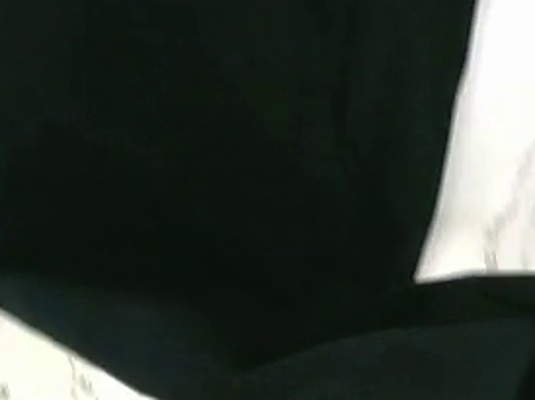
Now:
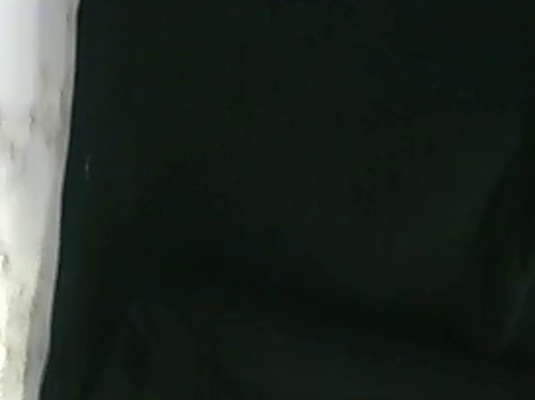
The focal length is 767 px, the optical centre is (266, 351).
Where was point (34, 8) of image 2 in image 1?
out of view
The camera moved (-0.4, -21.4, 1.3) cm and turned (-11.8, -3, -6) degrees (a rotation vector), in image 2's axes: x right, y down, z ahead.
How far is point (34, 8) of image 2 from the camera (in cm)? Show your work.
In image 1: out of view, so can't triangulate
Depth ≈ 15.8 cm
